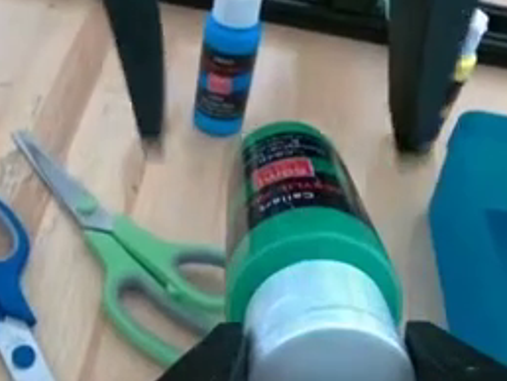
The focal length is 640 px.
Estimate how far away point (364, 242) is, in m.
0.117
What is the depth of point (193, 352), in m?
0.092
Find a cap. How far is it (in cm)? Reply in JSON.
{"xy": [329, 364], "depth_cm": 9.6}
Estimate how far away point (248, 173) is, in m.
0.149
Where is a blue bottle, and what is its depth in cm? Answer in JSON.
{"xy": [232, 26], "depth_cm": 36.4}
